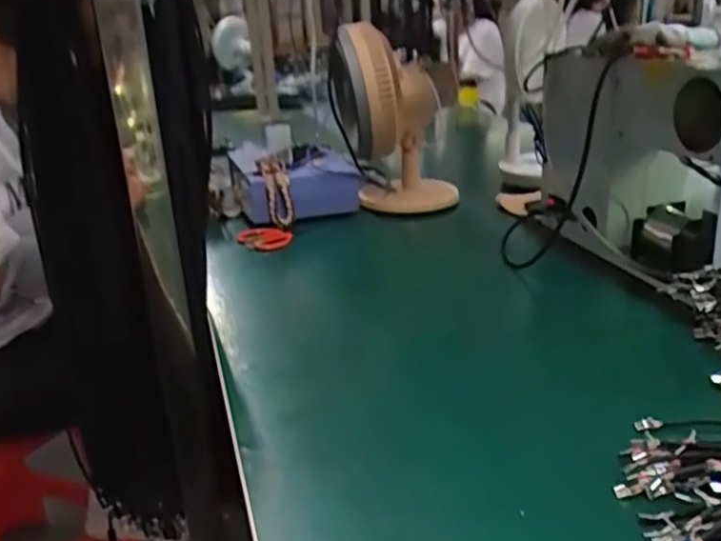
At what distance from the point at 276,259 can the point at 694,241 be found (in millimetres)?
598

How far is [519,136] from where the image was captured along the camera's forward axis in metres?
1.405

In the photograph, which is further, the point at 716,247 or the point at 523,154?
the point at 523,154

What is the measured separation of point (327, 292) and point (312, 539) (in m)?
0.645

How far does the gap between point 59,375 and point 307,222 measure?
0.449 meters

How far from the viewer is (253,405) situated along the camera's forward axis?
2.195ft

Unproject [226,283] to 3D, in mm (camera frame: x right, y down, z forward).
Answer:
(-193, 19, 994)

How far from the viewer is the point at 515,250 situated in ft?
3.300

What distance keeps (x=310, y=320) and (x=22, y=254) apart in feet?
1.366

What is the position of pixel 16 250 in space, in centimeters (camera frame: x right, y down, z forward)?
(-47.1, -2.8, 96.4)

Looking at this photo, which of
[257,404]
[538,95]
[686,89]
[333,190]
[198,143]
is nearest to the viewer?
[257,404]

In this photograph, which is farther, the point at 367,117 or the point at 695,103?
the point at 367,117

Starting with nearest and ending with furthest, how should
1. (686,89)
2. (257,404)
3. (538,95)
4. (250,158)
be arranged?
1. (257,404)
2. (686,89)
3. (538,95)
4. (250,158)

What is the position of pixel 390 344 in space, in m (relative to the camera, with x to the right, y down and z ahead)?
(0.052, 0.128, 1.170)

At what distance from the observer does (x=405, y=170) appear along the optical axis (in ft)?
4.153

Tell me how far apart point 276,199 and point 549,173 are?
446mm

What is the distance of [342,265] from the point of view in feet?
3.738

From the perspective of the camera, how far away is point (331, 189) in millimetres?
1189

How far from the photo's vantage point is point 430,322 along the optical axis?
3.833ft

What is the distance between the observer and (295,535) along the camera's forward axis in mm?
485

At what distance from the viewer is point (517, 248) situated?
1.011 metres

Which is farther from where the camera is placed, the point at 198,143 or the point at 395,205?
the point at 395,205

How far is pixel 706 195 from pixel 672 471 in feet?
1.752
